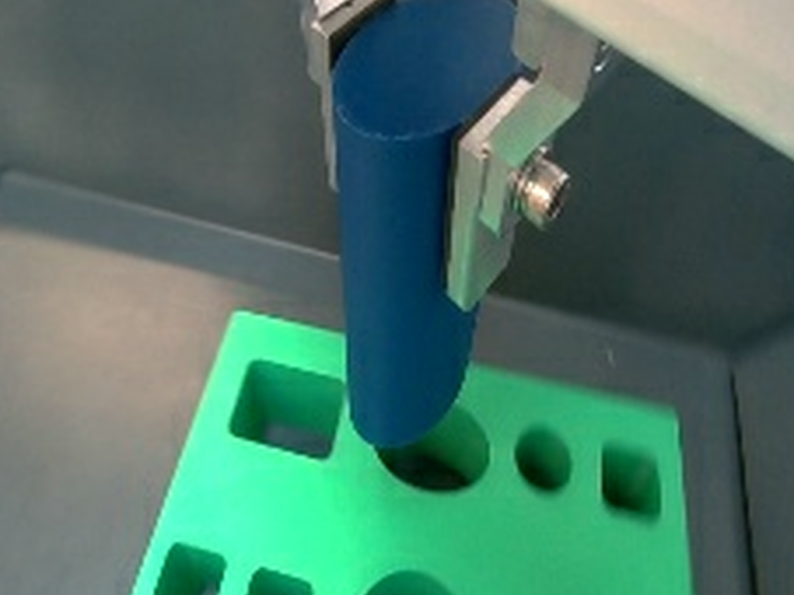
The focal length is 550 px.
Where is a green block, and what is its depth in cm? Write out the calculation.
Pixel: (540, 526)
Opposite edges: (152, 546), (687, 546)
Apparent size = 687 − 152 = 535 px
Actual size ≈ 23.5 cm
Depth = focal length × actual size ÷ apparent size = 550 × 23.5 ÷ 535 = 24.2 cm
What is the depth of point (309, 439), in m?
0.314
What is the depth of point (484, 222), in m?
0.114
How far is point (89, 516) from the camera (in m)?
0.297
